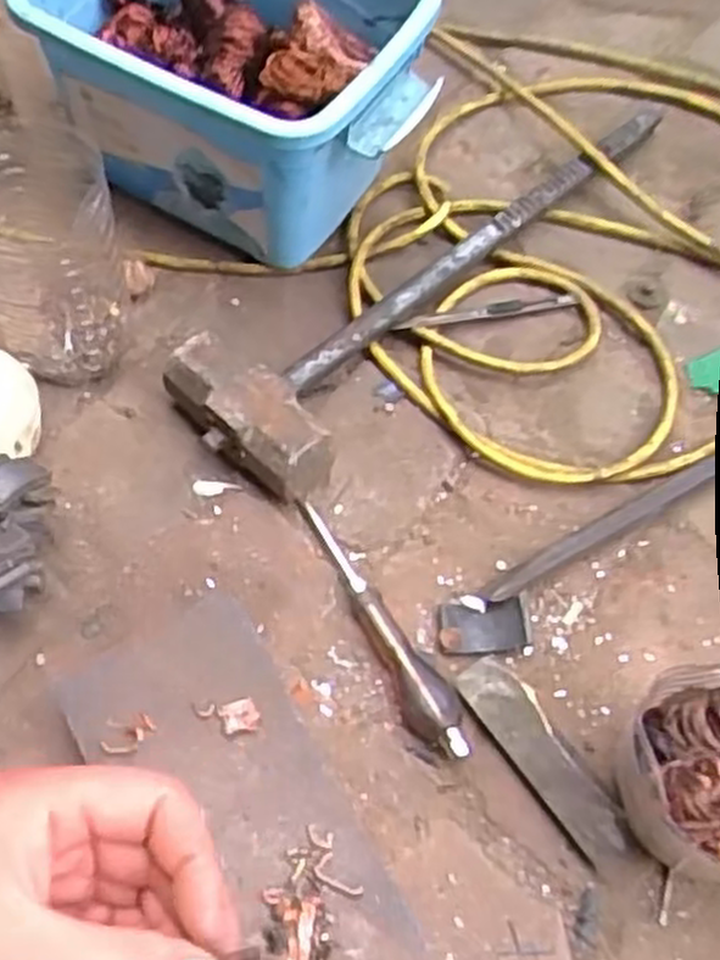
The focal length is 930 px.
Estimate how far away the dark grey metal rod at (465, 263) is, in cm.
71.7
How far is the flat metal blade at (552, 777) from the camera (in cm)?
55.0
